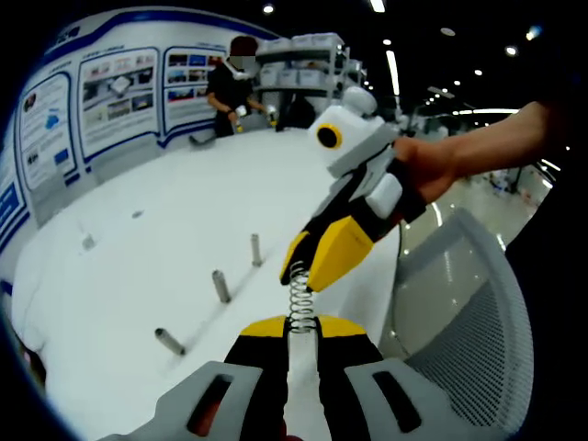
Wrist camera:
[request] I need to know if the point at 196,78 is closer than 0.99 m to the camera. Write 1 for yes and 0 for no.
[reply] 0
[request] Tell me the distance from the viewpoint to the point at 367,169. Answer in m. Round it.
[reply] 0.17
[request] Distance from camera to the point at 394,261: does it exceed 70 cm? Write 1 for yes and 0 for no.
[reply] 0
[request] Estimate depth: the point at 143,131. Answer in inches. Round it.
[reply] 56
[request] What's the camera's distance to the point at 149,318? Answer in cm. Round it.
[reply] 19
